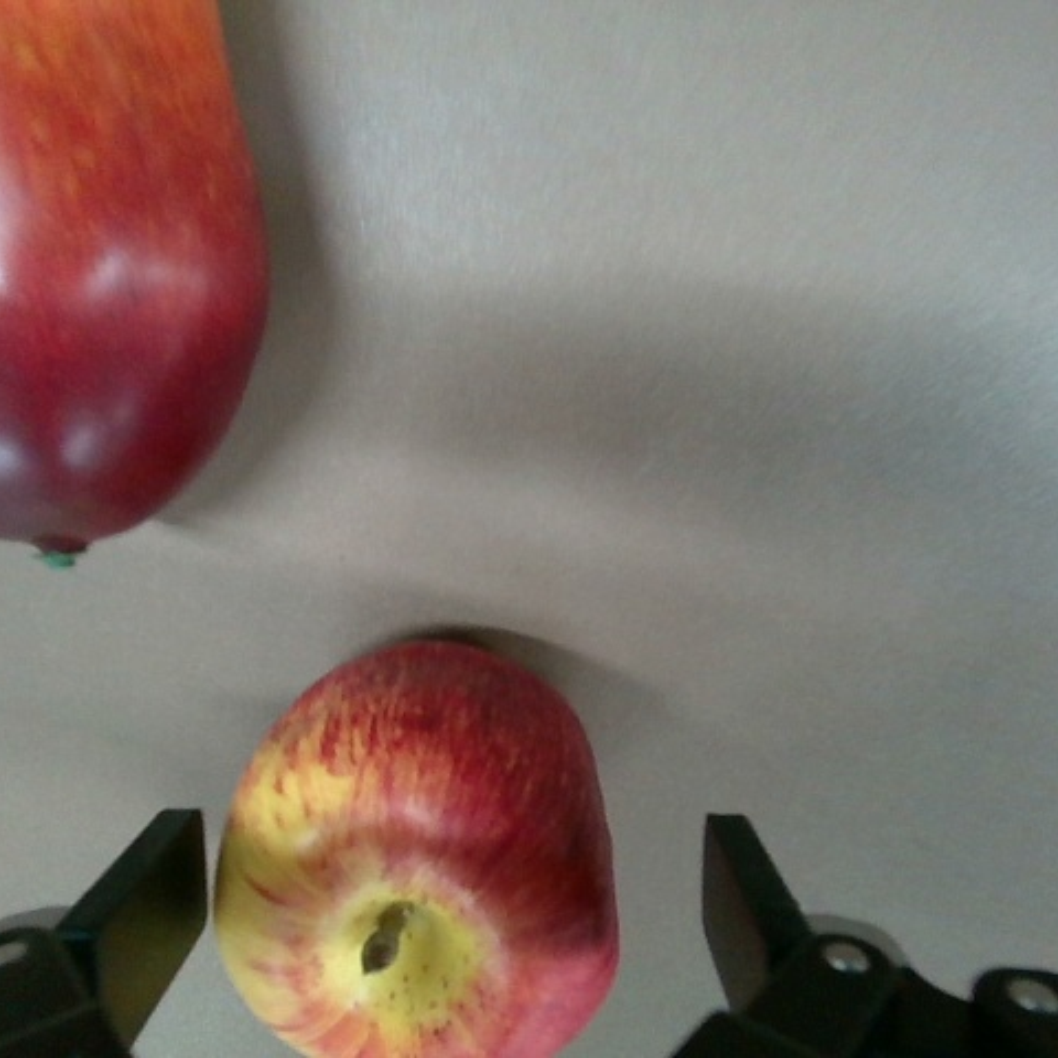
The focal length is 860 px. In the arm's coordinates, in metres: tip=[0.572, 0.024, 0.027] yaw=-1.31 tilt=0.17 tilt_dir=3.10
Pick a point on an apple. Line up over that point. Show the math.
Apple: at (419, 854)
Spot straight below the gripper: (453, 861)
Offset right in the image ~ -0.001 m
Offset up in the image ~ 0.023 m
Image right, in the arm's axes = (cos(yaw), sin(yaw)) = (cos(-1.31), sin(-1.31)) = (0.258, -0.966)
Image up, in the arm's axes = (-sin(yaw), cos(yaw)) = (0.966, 0.258)
Move = offset right * image right + offset up * image up = -0.001 * (0.258, -0.966) + 0.023 * (0.966, 0.258) = (0.022, 0.007) m
Goal = tip + move = (0.572, 0.024) + (0.022, 0.007) = (0.594, 0.031) m
Length of the move = sqrt(0.022**2 + 0.007**2) = 0.023 m
Lined up to begin with (within 0.02 m)? 0.023 >= 0.02, so no
